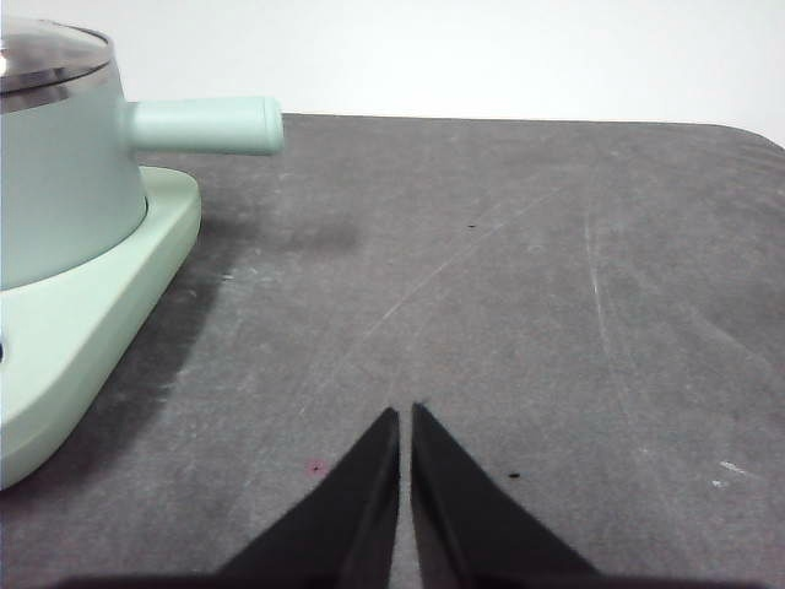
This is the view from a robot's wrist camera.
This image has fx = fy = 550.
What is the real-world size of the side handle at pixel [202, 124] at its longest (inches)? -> Roughly 3.1 inches.
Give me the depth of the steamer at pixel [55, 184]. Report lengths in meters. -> Roughly 0.258 meters.
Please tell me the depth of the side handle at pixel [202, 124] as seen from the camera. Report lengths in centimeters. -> Roughly 29.7 centimeters.
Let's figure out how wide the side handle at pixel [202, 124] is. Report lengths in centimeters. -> Roughly 2.8 centimeters.
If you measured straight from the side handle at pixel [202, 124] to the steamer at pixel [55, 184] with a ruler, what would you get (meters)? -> Roughly 0.078 meters.
